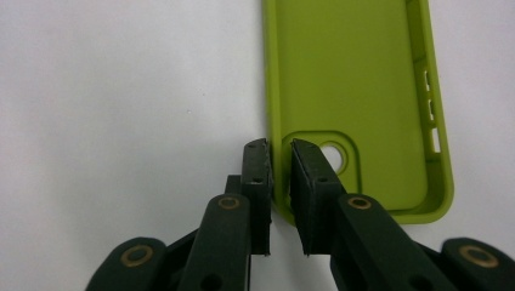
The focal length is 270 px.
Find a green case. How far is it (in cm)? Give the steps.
Pixel: (355, 100)
Edge pixels: (268, 114), (441, 107)
Span in the image = sqrt((441 - 268)^2 + (114 - 107)^2) = 173 px
True span ≈ 6.7 cm
Depth = focal length * true span / span in the image = 270 * 6.7 / 173 = 10.5 cm
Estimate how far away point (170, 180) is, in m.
0.108
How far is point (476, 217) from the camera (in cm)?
12.2
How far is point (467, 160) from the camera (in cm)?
12.6
